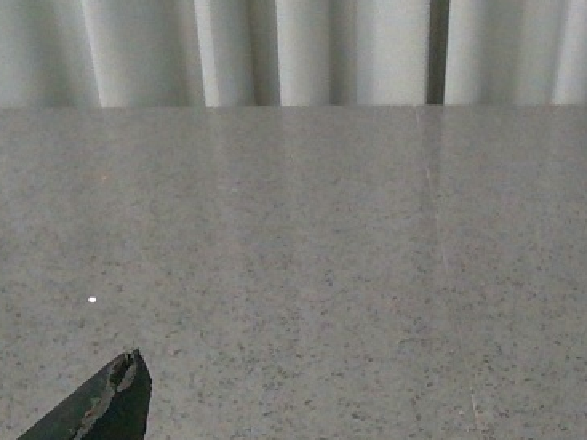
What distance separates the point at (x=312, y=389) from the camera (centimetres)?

Maybe 31.5 centimetres.

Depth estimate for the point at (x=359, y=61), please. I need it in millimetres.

Maybe 677 millimetres.

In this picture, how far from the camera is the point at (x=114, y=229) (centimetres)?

Around 46.2 centimetres.

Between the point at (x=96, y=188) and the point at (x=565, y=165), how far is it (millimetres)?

~389 millimetres

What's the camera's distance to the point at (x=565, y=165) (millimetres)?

Its depth is about 527 millimetres.

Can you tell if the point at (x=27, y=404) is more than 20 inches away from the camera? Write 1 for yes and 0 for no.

0

